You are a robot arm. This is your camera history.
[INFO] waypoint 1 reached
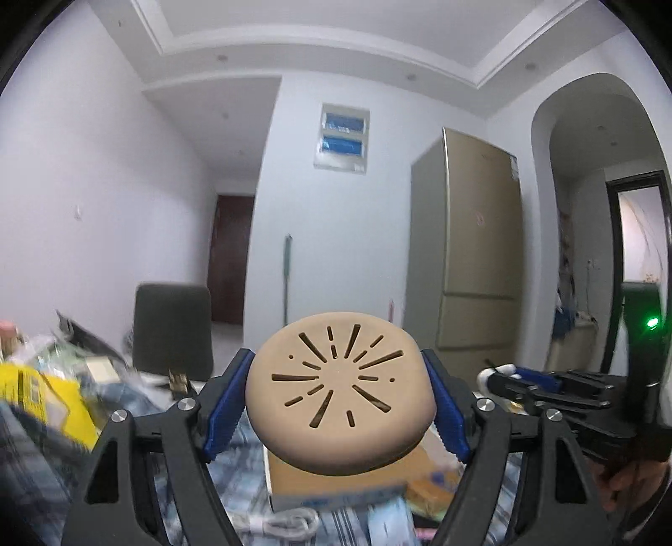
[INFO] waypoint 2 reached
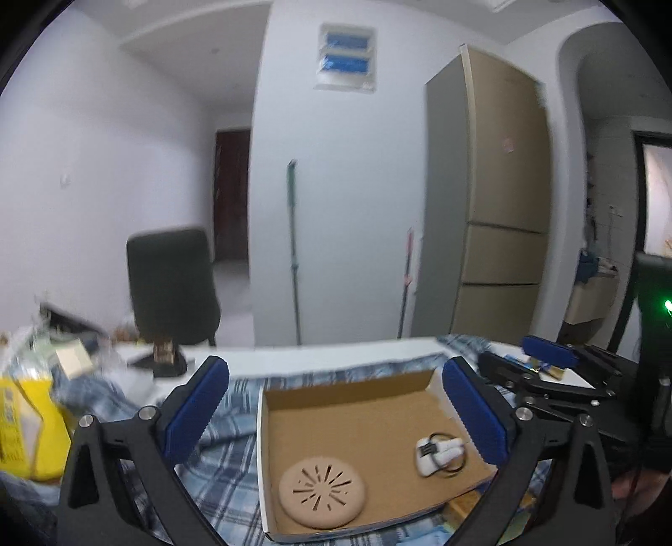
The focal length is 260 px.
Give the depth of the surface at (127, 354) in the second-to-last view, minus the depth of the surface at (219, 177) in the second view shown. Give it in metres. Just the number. -1.76
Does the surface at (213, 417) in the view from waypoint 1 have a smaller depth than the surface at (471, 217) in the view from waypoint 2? yes
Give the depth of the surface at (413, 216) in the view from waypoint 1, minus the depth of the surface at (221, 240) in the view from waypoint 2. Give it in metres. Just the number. -2.26
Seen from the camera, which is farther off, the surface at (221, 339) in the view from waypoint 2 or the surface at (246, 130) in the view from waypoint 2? surface at (246, 130) in the view from waypoint 2
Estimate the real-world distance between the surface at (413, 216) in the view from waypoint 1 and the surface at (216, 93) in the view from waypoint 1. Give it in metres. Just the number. 1.89
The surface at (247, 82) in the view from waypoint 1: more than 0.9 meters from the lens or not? yes
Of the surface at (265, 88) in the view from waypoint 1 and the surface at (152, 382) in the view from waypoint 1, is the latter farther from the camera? no
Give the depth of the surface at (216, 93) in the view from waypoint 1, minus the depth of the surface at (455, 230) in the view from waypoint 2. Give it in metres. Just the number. 0.55
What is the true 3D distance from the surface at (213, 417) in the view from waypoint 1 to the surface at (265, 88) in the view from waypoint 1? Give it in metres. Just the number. 2.25
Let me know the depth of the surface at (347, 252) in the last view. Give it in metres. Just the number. 1.38
